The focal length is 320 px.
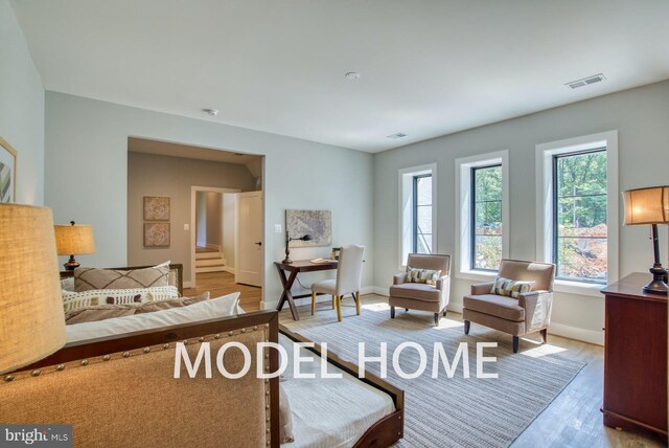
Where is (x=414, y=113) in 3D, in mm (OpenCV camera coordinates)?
(969, -1336, 3900)

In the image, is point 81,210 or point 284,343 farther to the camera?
point 81,210

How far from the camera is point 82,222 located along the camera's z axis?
343cm

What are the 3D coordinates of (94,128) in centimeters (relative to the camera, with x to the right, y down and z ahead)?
(-260, -104, 349)

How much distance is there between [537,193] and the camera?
3.84 m

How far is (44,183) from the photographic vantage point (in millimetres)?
3215

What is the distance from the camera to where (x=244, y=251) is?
679 cm

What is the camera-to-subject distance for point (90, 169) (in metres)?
3.47

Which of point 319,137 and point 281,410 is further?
point 319,137

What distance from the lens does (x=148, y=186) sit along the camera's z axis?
241 inches

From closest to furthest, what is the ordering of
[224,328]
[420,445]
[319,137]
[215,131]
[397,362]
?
1. [224,328]
2. [420,445]
3. [397,362]
4. [215,131]
5. [319,137]

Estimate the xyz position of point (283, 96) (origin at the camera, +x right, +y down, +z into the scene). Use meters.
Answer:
(-0.53, -1.34, 3.39)

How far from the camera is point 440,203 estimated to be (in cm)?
489

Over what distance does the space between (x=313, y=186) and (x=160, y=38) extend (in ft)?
10.3

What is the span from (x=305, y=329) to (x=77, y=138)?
3256 millimetres

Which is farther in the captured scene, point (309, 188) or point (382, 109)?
point (309, 188)

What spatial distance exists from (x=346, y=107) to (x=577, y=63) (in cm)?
214

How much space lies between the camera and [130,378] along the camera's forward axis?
0.88 meters

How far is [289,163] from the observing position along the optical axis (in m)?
4.97

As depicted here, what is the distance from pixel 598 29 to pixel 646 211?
1285 millimetres

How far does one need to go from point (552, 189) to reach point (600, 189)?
1.46 ft

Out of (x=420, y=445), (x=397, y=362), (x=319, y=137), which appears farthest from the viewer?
(x=319, y=137)

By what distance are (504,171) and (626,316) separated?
2.54 meters
